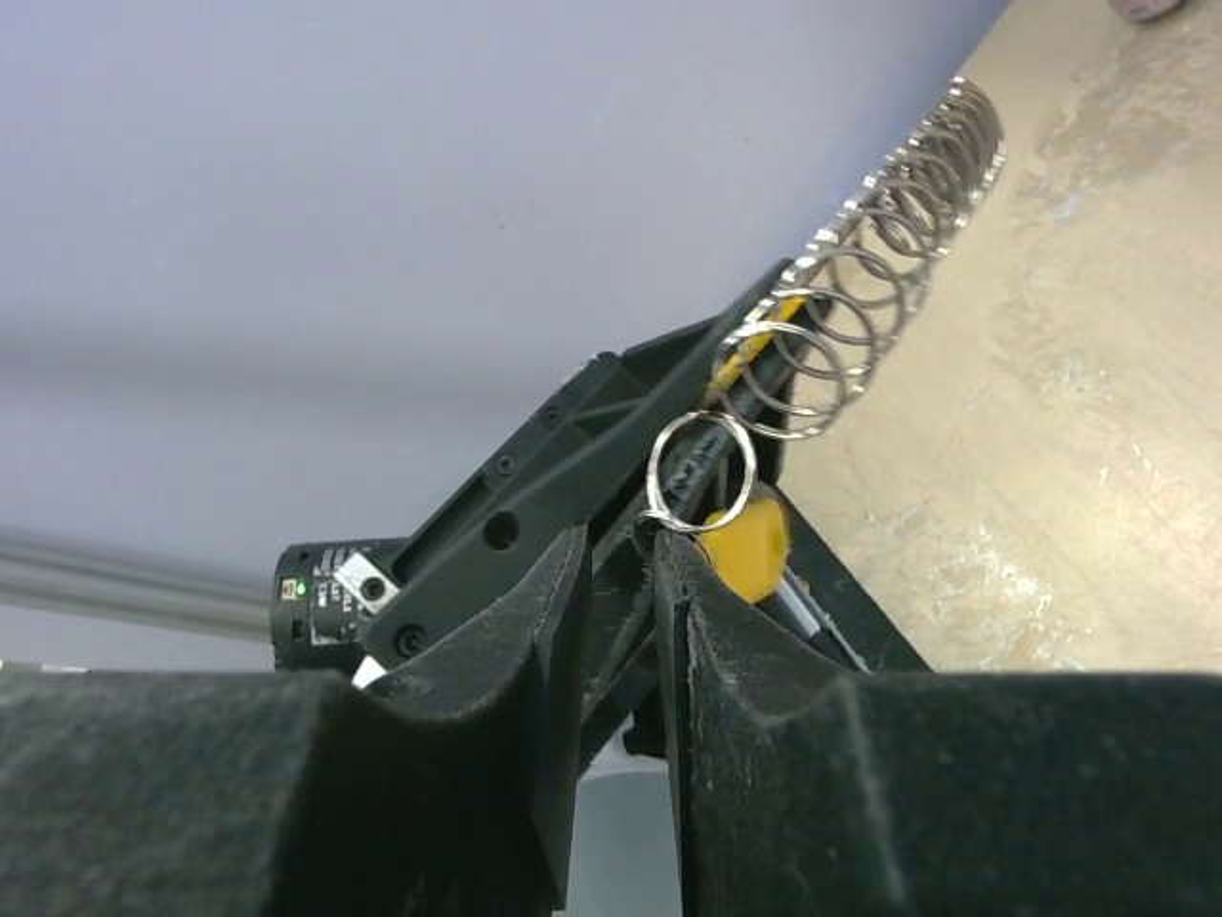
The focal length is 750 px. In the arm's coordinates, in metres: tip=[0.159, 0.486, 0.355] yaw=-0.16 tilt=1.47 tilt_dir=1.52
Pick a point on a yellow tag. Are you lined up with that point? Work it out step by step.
Yellow tag: pixel (749, 553)
Spot straight below the gripper: (642, 557)
Error right in the picture ≈ 0.010 m
Error up in the picture ≈ 0.005 m
Picture right, in the arm's axes = (cos(yaw), sin(yaw)) = (cos(-0.16), sin(-0.16)) = (0.987, -0.159)
Picture up, in the arm's axes = (-sin(yaw), cos(yaw)) = (0.159, 0.987)
Move = error right × picture right + error up × picture up = 0.010 × (0.987, -0.159) + 0.005 × (0.159, 0.987) = (0.011, 0.003) m
New position = tip + move = (0.159, 0.486) + (0.011, 0.003) = (0.170, 0.489) m
Distance to move = √(0.011² + 0.003²) = 0.011 m
Lined up (within 0.02 m)? 0.011 < 0.02, so yes
